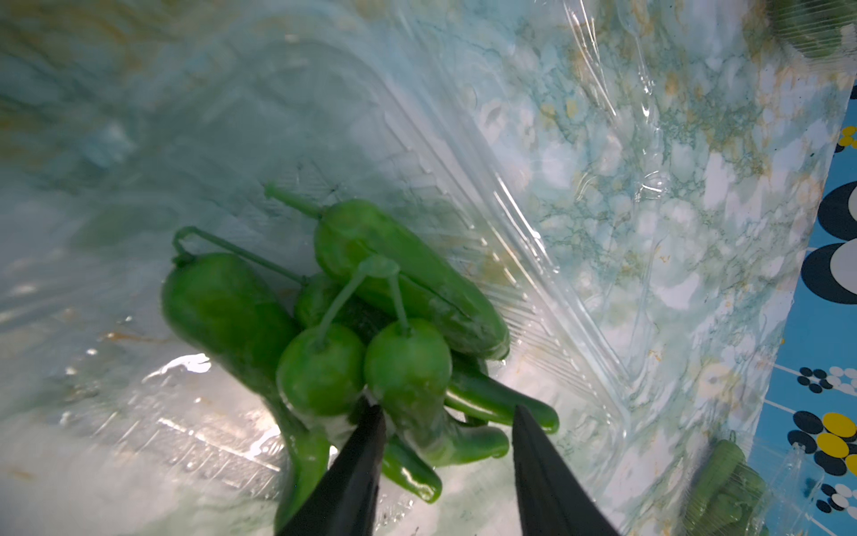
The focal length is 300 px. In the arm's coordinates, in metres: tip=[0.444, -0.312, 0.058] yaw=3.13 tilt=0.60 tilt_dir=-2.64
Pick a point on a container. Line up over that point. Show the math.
Container: pixel (301, 95)
Going straight down, the gripper lands at: (441, 422)
Offset right in the image ≈ -0.028 m
Offset up in the image ≈ 0.096 m
Image right, in the arm's axes = (cos(yaw), sin(yaw)) = (cos(3.13), sin(3.13)) = (-1.000, 0.012)
Image up, in the arm's axes = (-sin(yaw), cos(yaw)) = (-0.012, -1.000)
Move = offset right × image right + offset up × image up = -0.028 × (-1.000, 0.012) + 0.096 × (-0.012, -1.000) = (0.027, -0.096) m
Target = tip + move = (0.444, -0.312) + (0.027, -0.096) = (0.471, -0.408) m
Distance to move = √(0.027² + (-0.096)²) = 0.100 m
Lined up to begin with (within 0.02 m)? 0.100 ≥ 0.02, so no
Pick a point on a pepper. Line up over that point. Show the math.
Pepper: pixel (358, 231)
Going straight down, the gripper lands at: (441, 422)
Offset right in the image ≈ -0.021 m
Offset up in the image ≈ 0.057 m
Image right, in the arm's axes = (cos(yaw), sin(yaw)) = (cos(3.13), sin(3.13)) = (-1.000, 0.012)
Image up, in the arm's axes = (-sin(yaw), cos(yaw)) = (-0.012, -1.000)
Move = offset right × image right + offset up × image up = -0.021 × (-1.000, 0.012) + 0.057 × (-0.012, -1.000) = (0.020, -0.057) m
Target = tip + move = (0.444, -0.312) + (0.020, -0.057) = (0.464, -0.369) m
Distance to move = √(0.020² + (-0.057)²) = 0.060 m
Lined up to begin with (within 0.02 m)? 0.060 ≥ 0.02, so no
